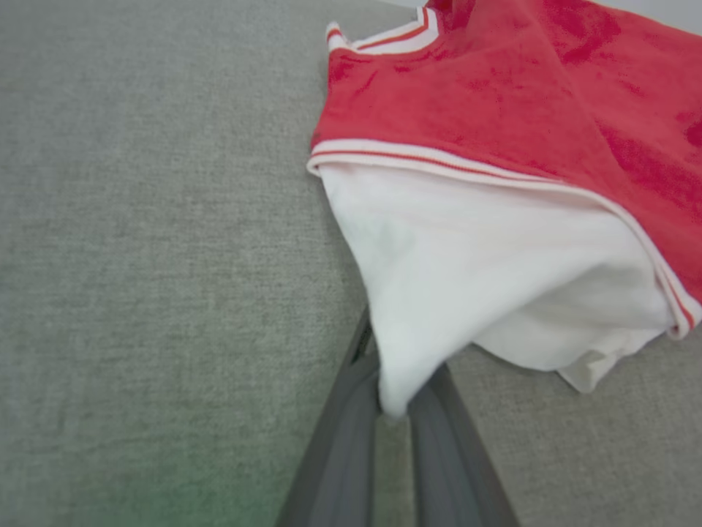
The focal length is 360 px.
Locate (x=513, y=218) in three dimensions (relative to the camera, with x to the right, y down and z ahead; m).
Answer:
(0.049, -0.014, 0.107)

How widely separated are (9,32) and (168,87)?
3.30 inches

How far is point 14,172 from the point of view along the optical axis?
0.376ft

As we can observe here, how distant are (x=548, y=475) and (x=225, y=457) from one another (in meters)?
0.082

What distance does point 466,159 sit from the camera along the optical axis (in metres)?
0.125

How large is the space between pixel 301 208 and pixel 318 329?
42 mm

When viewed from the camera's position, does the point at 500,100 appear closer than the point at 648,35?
Yes

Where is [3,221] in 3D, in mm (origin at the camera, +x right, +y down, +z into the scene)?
(-96, -12, 105)

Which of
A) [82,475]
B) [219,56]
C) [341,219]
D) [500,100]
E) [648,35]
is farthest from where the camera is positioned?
[648,35]

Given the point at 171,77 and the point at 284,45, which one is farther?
the point at 284,45

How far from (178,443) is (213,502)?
0.048 feet

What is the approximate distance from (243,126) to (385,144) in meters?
0.055

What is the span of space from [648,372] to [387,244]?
0.326ft

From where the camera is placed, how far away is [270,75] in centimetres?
16.6

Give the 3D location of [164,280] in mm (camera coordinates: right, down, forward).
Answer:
(-50, 5, 103)

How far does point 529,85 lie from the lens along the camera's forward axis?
15.0cm

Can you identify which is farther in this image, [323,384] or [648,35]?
[648,35]

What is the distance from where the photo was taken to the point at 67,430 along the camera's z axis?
0.083 metres

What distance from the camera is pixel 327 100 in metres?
0.148

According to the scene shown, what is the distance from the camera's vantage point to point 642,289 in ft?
0.324

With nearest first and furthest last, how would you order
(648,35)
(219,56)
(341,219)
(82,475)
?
(82,475) → (341,219) → (219,56) → (648,35)

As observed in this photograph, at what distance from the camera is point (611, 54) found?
0.224m

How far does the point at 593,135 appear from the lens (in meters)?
0.137
